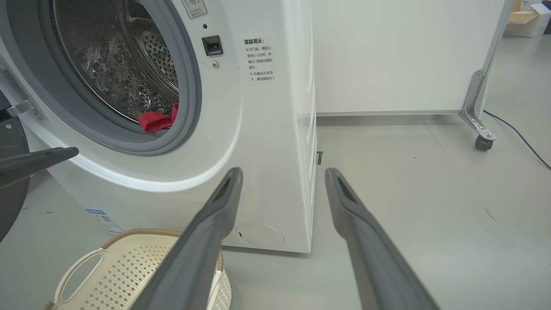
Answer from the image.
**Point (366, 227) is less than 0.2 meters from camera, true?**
yep

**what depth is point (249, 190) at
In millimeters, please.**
about 362 millimeters

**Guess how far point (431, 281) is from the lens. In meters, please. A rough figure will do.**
about 0.40 meters

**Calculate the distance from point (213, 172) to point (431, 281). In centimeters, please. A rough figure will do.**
about 47 centimeters

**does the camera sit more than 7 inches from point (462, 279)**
yep

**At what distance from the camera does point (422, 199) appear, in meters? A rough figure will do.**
about 0.57 meters

